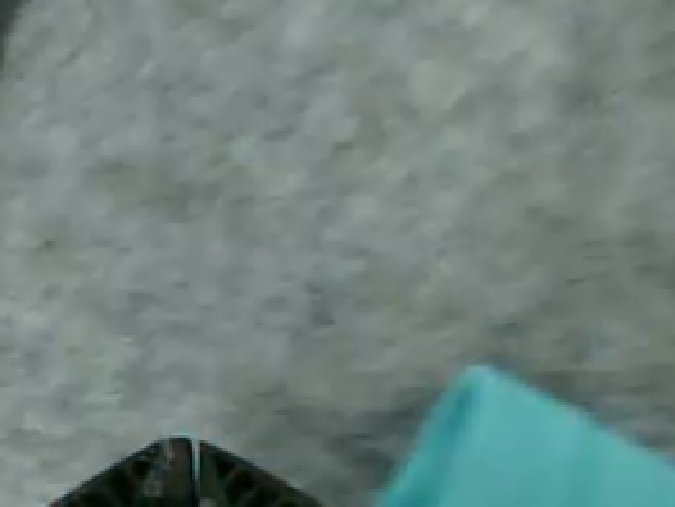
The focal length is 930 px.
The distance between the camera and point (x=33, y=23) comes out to one hundred thirty-eight millimetres.
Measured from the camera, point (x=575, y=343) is one hundred forty-eight millimetres away.
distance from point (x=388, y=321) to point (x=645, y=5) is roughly sixty millimetres
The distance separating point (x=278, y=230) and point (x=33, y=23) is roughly forty-eight millimetres.
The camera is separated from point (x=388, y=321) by one hundred forty-four millimetres.
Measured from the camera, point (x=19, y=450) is one hundred thirty-eight millimetres away.
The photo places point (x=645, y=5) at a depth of one hundred forty-nine millimetres.
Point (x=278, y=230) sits one hundred forty-three millimetres from the camera.
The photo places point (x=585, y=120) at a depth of one hundred forty-eight millimetres.
